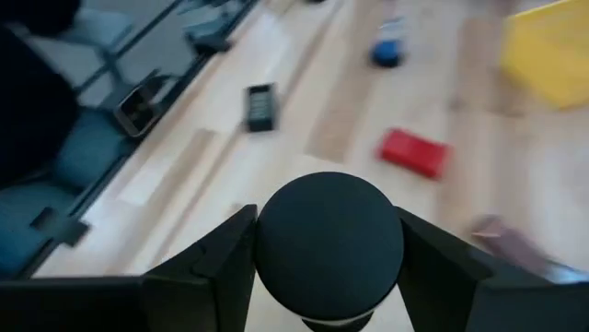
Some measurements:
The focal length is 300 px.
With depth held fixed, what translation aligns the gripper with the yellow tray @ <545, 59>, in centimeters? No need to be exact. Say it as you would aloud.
Right: twenty-five centimetres, then up: five centimetres
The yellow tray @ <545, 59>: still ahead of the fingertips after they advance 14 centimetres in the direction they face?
Yes
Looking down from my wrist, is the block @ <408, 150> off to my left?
No
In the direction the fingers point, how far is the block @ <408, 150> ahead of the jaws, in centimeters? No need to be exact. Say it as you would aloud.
Eighteen centimetres
